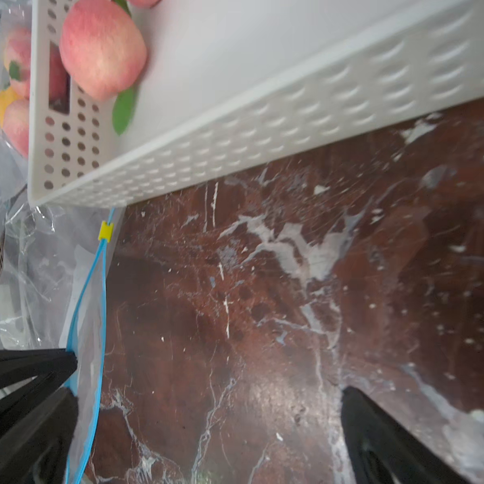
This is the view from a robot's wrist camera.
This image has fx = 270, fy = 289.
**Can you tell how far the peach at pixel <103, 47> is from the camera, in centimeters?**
22.9 centimeters

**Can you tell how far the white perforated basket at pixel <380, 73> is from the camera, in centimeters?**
9.2 centimeters

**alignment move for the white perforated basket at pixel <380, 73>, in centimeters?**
right: 5.9 centimeters and up: 9.5 centimeters

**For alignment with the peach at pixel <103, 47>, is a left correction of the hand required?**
yes

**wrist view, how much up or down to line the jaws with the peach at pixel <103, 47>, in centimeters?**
up: 12.4 centimeters

